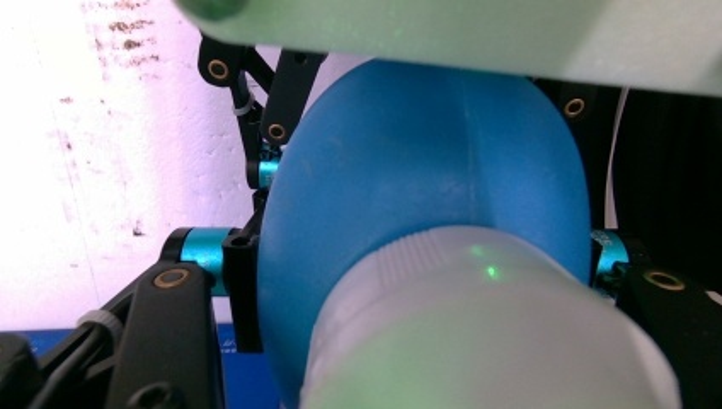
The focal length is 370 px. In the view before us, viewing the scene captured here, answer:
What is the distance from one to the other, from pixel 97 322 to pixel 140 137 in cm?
22.2

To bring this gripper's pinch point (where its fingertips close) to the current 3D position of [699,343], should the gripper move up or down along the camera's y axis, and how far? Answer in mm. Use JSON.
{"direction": "down", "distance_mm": 18}

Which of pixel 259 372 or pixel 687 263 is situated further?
pixel 687 263

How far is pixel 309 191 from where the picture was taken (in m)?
0.083

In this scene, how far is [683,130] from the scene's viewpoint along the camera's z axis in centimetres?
29.9

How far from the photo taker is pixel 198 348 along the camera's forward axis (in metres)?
0.067

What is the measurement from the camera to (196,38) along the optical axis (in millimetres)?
247

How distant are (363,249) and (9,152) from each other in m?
0.311

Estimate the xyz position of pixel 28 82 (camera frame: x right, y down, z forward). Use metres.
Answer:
(-0.224, -0.082, 0.247)

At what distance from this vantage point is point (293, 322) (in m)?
0.084

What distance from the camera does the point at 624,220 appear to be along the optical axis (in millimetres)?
363

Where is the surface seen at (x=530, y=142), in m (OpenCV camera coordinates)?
(0.038, -0.014, 0.083)

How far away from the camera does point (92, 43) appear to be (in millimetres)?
243

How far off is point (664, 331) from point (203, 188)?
0.274 m

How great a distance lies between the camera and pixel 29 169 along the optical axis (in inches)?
10.35

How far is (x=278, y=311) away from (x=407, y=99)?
0.057 metres

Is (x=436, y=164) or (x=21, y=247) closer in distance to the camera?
(x=436, y=164)

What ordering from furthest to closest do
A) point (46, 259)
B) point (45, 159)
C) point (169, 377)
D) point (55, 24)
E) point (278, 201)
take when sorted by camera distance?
point (46, 259), point (45, 159), point (55, 24), point (278, 201), point (169, 377)

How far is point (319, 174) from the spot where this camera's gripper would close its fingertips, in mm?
39

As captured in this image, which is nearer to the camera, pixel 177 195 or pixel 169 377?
pixel 169 377

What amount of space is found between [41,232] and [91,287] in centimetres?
5.4

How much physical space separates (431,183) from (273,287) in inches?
1.71

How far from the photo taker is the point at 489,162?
0.259ft

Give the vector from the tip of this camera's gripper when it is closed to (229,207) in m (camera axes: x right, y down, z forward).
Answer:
(-0.111, -0.005, 0.169)

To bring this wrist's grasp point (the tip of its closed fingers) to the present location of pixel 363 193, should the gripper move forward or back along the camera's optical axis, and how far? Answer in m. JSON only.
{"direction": "back", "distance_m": 0.035}

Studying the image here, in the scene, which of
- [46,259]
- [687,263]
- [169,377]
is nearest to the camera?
[169,377]

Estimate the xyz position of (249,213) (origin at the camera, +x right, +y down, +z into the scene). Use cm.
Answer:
(-8.6, 0.7, 28.6)
